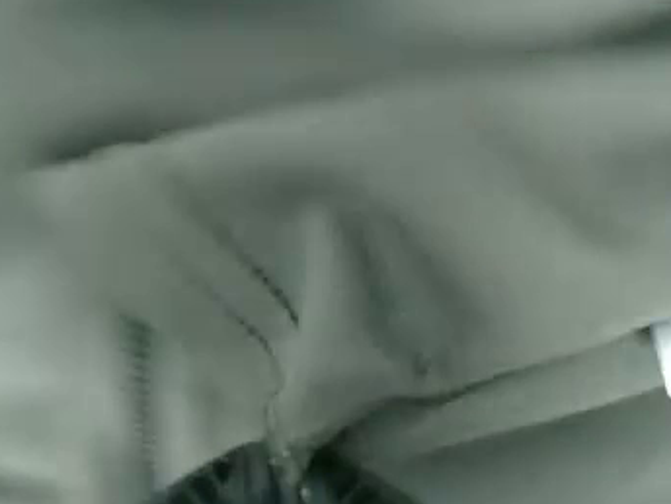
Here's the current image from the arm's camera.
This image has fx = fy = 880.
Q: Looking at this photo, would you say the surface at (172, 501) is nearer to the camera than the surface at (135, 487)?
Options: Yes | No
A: Yes
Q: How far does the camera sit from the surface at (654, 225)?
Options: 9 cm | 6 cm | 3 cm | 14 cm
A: 14 cm
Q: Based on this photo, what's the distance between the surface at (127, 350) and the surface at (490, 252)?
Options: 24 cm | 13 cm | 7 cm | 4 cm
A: 7 cm
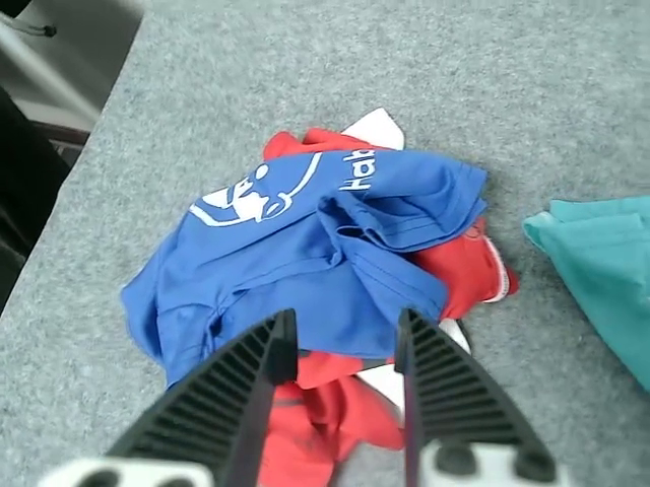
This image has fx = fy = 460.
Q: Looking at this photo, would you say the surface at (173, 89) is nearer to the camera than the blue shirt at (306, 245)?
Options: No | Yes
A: No
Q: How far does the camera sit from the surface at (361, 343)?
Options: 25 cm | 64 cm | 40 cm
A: 25 cm
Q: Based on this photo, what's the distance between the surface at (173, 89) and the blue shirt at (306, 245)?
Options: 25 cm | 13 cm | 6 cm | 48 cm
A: 25 cm
